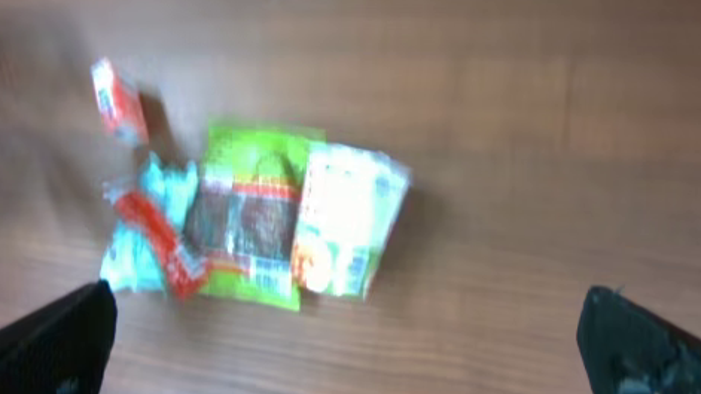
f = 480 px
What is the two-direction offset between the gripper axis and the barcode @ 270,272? 6.9 centimeters left, 21.8 centimeters down.
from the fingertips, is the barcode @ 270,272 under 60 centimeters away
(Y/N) Y.
